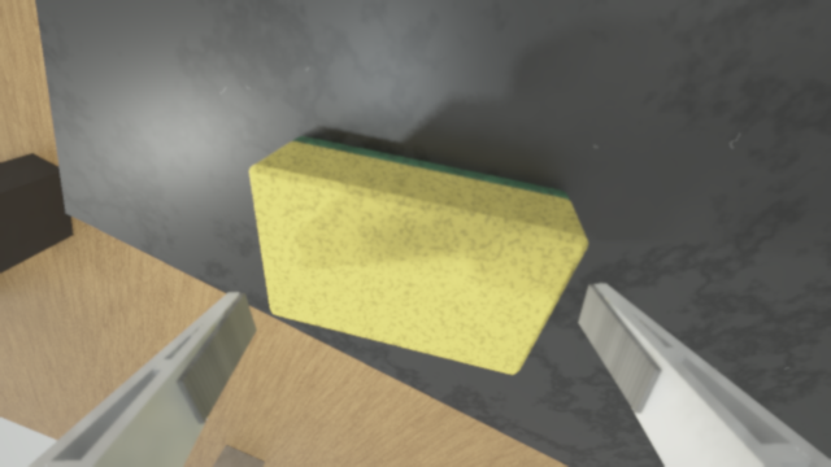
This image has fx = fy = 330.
claw tip to the sponge at <413, 251> distance: 2.0 cm
range to point <673, 296>: 14.2 cm
gripper-frame offset to point <523, 321>: 3.9 cm right, 1.7 cm down and 1.2 cm forward
end effector move to point <545, 182> (L/R, U/D, F/B): 4.9 cm right, 2.5 cm up and 4.1 cm forward
point <673, 296> lateral side relative to the gripper: right
